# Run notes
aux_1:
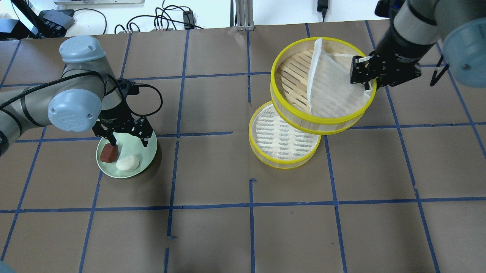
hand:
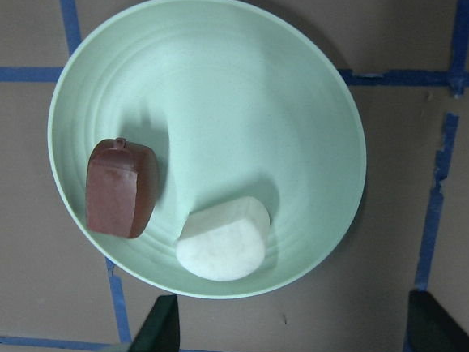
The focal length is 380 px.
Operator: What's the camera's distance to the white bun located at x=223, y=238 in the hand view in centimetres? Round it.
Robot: 23
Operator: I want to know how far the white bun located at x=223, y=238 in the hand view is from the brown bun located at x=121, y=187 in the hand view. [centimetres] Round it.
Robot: 7
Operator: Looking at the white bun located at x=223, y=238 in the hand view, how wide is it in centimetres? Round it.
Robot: 6
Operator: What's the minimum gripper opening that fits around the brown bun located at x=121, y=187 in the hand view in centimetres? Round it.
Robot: 4
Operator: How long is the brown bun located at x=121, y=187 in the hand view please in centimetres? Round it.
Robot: 6
